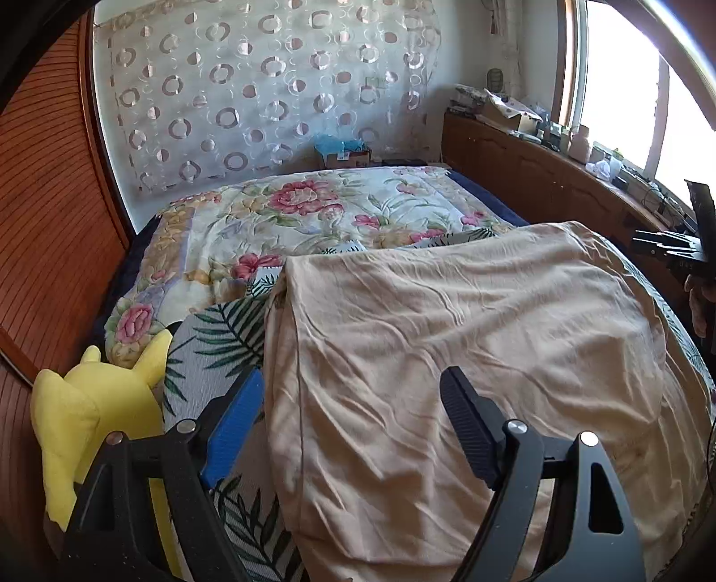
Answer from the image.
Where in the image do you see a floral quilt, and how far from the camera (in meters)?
(290, 210), 0.89 m

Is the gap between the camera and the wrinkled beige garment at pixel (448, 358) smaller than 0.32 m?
yep

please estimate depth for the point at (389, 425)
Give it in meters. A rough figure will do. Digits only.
0.15

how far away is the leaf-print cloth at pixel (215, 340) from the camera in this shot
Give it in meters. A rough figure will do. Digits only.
0.20

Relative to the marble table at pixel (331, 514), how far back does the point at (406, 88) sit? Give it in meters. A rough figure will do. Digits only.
not in the image

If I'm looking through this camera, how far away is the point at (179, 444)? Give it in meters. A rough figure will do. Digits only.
0.06

